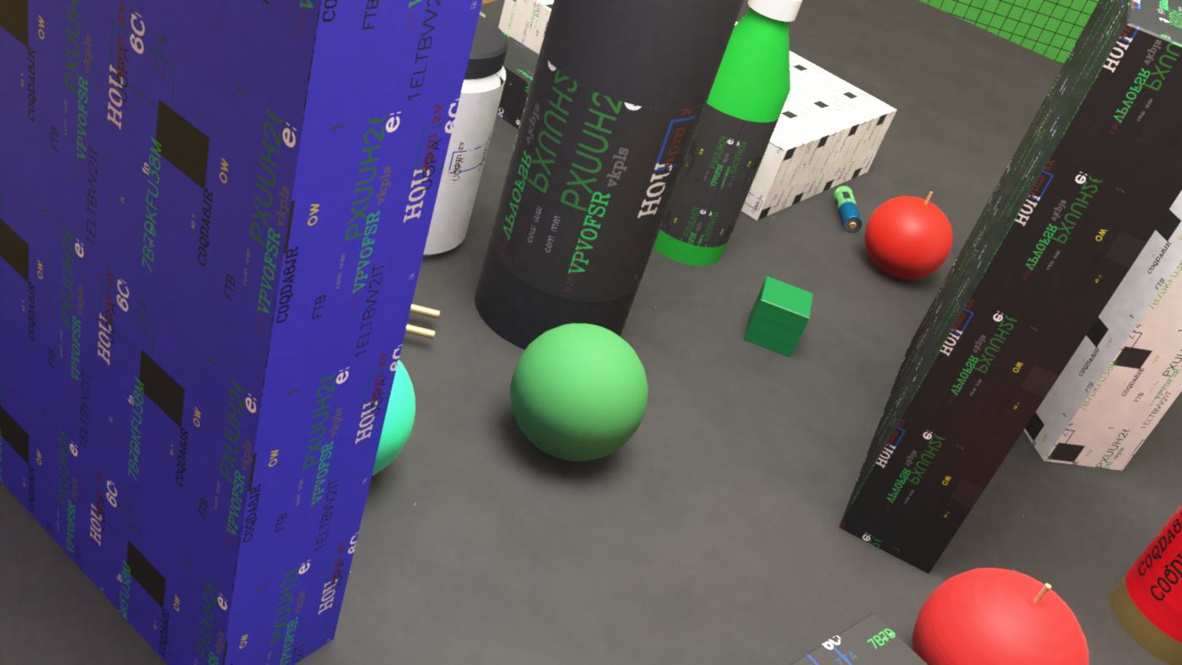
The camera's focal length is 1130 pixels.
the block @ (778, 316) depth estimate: 679 millimeters
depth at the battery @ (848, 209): 858 millimeters
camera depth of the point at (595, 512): 534 millimeters
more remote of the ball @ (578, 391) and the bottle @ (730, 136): the bottle
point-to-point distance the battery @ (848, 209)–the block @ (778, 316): 214 millimeters
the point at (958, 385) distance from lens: 514 millimeters
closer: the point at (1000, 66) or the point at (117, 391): the point at (117, 391)
